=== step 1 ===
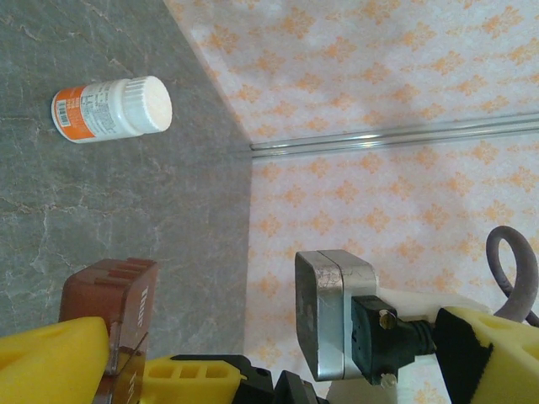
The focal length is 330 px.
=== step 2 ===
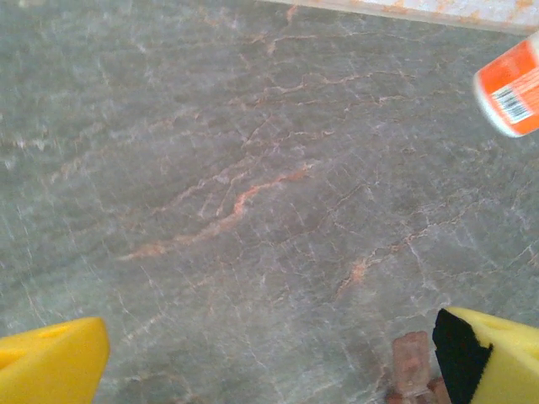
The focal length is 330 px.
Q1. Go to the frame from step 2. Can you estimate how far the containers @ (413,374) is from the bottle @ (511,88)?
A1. My estimate is 7.2 inches.

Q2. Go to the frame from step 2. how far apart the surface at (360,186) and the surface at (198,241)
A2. It's about 6.3 inches.

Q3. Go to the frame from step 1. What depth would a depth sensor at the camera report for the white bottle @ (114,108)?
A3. Around 9.4 inches.

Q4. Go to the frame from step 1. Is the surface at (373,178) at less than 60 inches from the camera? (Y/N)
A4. Y

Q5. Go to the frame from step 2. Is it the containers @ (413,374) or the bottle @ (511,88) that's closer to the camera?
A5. The bottle is nearer the lens.

